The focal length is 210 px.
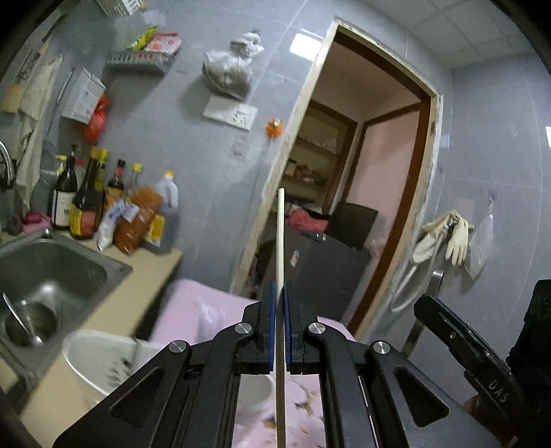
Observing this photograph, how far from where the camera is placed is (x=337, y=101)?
184.8 cm

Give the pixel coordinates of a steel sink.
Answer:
(45, 275)

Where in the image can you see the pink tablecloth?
[206, 310]

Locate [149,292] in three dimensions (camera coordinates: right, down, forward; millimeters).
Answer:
(-283, 132, 398)

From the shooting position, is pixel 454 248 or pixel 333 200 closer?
pixel 454 248

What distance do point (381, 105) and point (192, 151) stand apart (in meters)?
1.874

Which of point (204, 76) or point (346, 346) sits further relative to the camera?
point (204, 76)

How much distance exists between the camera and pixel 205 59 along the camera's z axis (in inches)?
18.81

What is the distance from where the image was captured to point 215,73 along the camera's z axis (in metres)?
0.502

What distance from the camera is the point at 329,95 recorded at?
1.822 metres

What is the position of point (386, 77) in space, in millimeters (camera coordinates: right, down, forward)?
(962, -1354, 1290)

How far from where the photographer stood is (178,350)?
0.202ft

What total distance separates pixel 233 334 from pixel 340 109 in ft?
7.662

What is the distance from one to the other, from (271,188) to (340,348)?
0.693 meters

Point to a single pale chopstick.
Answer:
[281,241]

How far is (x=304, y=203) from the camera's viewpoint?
2.091 meters

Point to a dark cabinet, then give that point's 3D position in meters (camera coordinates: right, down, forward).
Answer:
(326, 268), at (0.306, 0.219, 1.256)

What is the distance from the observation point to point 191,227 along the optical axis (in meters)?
0.688

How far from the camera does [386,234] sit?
1.236 m

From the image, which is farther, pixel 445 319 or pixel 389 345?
pixel 445 319

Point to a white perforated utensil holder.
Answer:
(103, 357)

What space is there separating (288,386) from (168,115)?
82.6 cm
